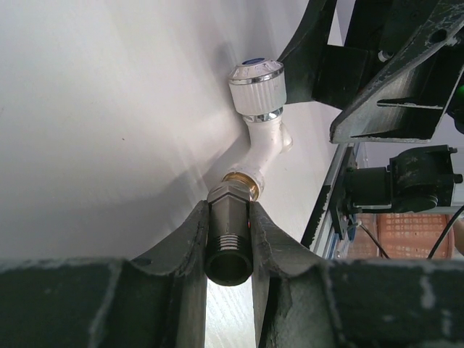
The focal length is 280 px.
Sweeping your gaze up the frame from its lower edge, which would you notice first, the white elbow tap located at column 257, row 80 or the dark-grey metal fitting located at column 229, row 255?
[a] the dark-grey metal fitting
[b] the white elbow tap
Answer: [a] the dark-grey metal fitting
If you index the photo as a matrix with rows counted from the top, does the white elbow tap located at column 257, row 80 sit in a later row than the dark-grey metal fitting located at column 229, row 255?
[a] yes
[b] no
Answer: [b] no
